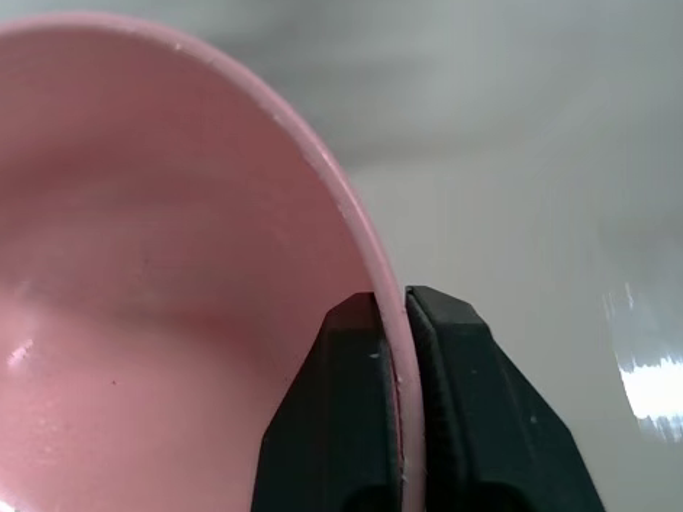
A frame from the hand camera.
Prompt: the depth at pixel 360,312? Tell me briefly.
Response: The estimated depth of pixel 360,312 from the camera is 77 mm.

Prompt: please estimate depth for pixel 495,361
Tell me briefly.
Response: The distance from the camera to pixel 495,361 is 70 mm.

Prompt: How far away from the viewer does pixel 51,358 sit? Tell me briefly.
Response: Pixel 51,358 has a depth from the camera of 141 mm.

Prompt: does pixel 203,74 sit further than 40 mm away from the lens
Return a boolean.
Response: true

